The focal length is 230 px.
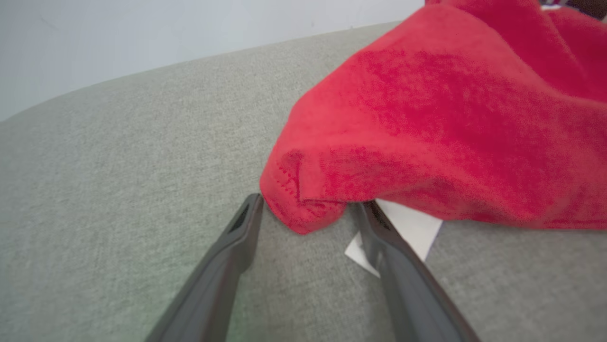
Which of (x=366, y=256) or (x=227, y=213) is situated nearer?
(x=366, y=256)

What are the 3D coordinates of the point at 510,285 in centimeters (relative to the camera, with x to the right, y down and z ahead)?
(6.9, 4.0, 7.4)

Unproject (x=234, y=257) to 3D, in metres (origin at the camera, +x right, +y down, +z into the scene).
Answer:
(-0.021, 0.029, 0.074)

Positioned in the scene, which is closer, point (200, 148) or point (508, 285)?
point (508, 285)

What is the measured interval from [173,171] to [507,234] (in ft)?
0.509

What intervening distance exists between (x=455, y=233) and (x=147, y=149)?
169 millimetres

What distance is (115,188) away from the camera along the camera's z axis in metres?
0.127

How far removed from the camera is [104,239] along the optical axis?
10.6cm

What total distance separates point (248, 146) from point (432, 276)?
0.103 metres

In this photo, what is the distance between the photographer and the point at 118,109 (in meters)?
0.187

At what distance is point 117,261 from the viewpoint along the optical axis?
0.323 feet

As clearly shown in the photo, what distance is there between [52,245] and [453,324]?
16.9cm

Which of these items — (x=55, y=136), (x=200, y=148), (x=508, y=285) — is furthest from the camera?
(x=55, y=136)

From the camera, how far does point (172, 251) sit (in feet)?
0.319

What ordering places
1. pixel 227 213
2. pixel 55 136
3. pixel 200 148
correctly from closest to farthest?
pixel 227 213 → pixel 200 148 → pixel 55 136

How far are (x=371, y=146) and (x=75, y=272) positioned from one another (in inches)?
5.35

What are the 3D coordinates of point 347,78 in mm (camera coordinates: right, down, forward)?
(18, -34, 92)

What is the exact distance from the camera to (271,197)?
0.291ft

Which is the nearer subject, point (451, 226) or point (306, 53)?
point (451, 226)

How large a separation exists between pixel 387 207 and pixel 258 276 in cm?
5.6

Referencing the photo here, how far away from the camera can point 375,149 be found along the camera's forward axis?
0.075 meters

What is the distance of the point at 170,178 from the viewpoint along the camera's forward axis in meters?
0.125

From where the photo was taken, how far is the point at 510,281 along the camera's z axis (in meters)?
0.074
